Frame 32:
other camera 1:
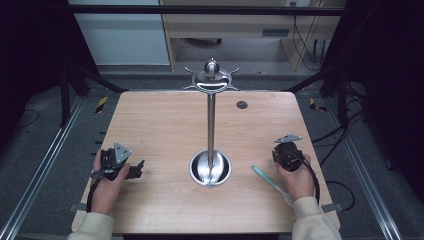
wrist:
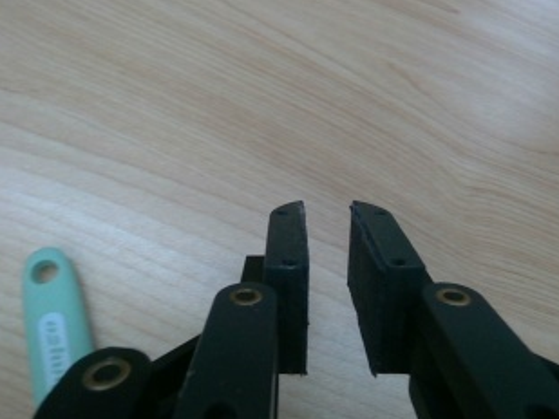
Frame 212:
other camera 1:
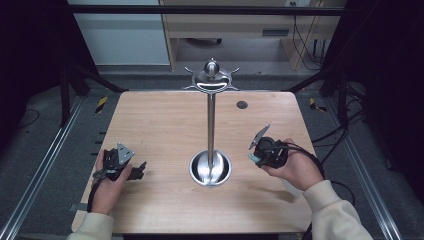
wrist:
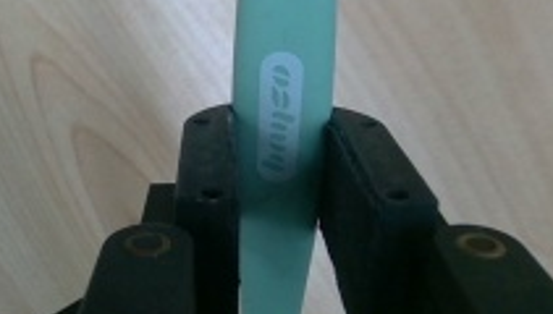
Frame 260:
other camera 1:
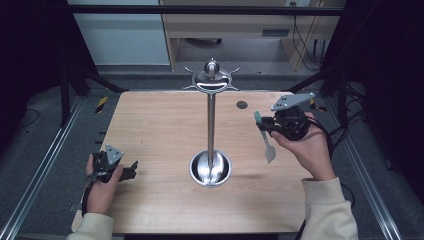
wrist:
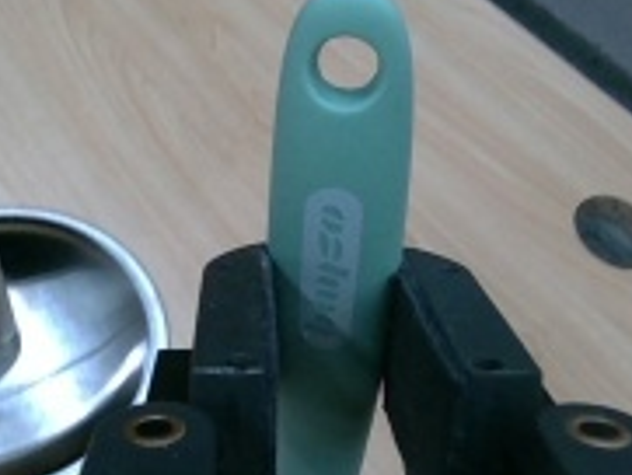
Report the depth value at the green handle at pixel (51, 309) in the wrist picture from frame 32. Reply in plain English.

The camera is 4.8 inches from the green handle at pixel (51, 309) in the wrist picture from frame 32.

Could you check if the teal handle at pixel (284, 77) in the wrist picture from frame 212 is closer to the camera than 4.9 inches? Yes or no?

Yes

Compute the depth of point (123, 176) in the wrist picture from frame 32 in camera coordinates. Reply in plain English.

I'd say 5.8 inches.

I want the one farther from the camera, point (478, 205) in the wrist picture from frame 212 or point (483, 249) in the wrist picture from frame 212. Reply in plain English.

Point (478, 205) in the wrist picture from frame 212, by depth.

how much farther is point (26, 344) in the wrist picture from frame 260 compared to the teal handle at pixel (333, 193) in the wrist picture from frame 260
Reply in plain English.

Looks like 9.2 inches.

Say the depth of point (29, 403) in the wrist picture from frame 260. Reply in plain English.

Somewhere near 12.3 inches.

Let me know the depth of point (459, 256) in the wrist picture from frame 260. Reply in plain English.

It's about 15.9 inches away.

